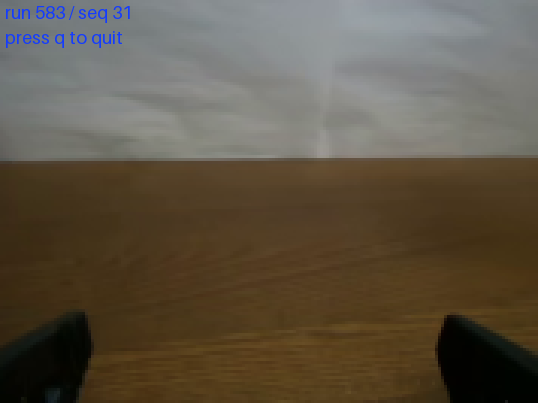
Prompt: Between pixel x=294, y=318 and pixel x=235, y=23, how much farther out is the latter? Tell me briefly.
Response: By about 21.7 cm.

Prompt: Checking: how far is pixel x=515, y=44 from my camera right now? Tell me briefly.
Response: Approximately 66.9 cm.

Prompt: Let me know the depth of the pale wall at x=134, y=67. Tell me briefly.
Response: That's 55.4 cm.

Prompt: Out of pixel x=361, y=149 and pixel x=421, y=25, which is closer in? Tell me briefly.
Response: I'd say pixel x=421, y=25.

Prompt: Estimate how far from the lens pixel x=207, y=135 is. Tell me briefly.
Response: It's roughly 63.5 cm from the lens.

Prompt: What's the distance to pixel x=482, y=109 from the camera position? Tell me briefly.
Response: 72.5 cm, roughly.

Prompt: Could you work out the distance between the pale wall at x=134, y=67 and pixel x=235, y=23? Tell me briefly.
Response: About 17.1 cm apart.

